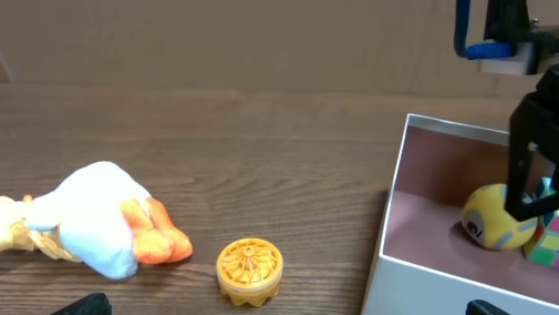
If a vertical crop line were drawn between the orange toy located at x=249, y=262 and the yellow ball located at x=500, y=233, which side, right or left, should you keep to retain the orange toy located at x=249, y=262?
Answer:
left
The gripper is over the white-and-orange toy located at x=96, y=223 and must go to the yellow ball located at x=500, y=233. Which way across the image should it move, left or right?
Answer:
right
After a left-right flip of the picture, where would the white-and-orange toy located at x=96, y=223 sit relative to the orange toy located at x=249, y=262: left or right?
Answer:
right
